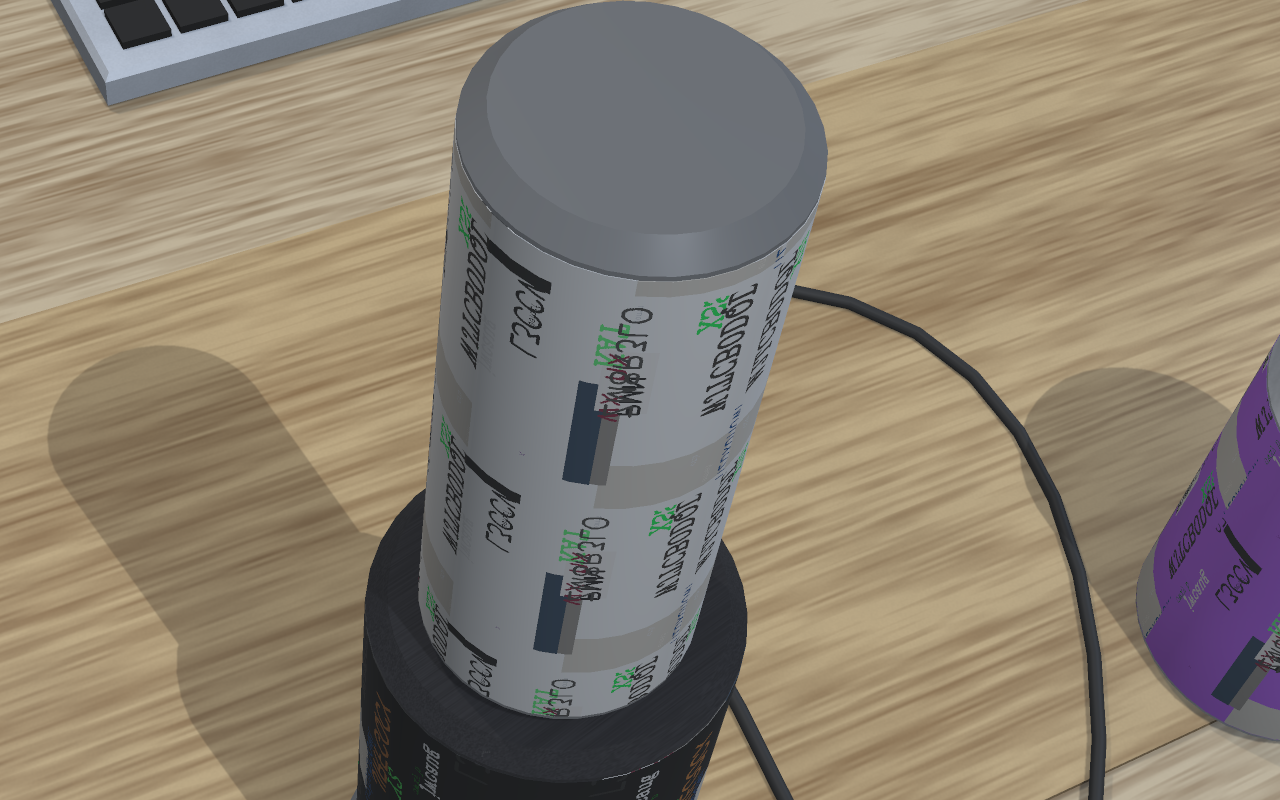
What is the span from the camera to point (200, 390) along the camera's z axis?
596 millimetres

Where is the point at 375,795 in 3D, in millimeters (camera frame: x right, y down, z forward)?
(-54, 81, 432)

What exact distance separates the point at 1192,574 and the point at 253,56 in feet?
1.094

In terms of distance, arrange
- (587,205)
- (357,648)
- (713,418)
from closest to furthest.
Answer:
(587,205)
(713,418)
(357,648)

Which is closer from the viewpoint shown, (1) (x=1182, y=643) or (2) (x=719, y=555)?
(2) (x=719, y=555)

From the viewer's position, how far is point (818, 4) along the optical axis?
28.65 inches

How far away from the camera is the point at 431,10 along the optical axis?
2.287 ft

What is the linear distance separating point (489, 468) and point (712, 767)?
238 millimetres

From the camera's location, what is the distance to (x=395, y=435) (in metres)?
0.595

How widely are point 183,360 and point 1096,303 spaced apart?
0.281 m

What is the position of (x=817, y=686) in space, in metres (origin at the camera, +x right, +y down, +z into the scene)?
(0.048, 0.077, 0.564)

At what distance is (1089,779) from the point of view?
1.822ft

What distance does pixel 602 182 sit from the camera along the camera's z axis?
0.284 metres

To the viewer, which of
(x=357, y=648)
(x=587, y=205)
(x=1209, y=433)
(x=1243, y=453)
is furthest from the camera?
(x=1209, y=433)

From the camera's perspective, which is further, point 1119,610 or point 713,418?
point 1119,610

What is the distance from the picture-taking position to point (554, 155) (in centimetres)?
28.6

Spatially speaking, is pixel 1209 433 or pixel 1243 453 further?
pixel 1209 433

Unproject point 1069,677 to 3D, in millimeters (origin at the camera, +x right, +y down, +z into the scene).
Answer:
(118, 76, 576)

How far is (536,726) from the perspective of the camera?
0.384m

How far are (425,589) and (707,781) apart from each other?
184mm

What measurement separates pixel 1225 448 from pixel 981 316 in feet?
0.430

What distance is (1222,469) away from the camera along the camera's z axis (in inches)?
20.92

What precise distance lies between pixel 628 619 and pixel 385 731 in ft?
0.238
